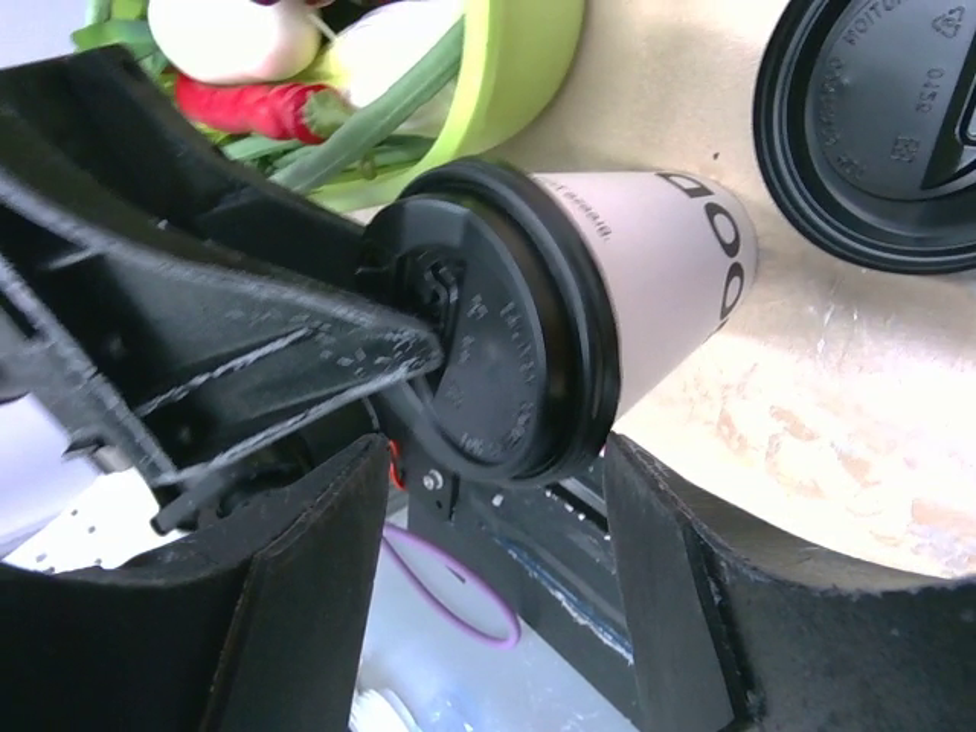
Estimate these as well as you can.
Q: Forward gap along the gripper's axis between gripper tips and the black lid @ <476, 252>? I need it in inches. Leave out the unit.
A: 1.0
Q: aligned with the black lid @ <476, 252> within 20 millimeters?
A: nope
